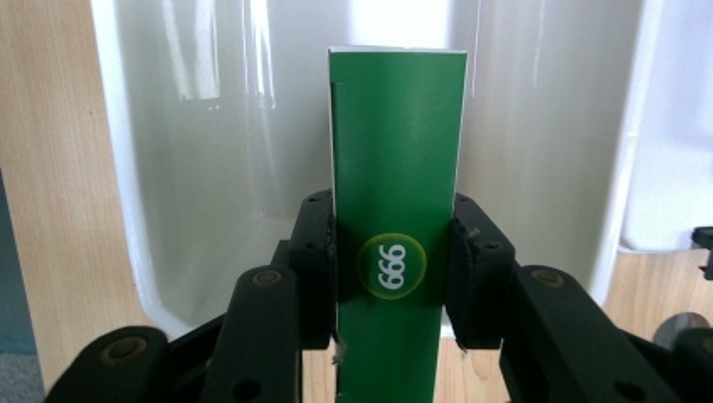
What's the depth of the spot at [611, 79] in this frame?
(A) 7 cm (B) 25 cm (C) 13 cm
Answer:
(C) 13 cm
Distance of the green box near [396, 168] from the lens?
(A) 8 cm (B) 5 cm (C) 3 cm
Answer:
(A) 8 cm
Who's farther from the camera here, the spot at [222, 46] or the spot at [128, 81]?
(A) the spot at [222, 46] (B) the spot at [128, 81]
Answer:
(A) the spot at [222, 46]
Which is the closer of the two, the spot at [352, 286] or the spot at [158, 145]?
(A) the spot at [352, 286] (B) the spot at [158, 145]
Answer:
(A) the spot at [352, 286]
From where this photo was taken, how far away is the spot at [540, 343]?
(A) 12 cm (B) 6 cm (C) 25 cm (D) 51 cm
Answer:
(B) 6 cm
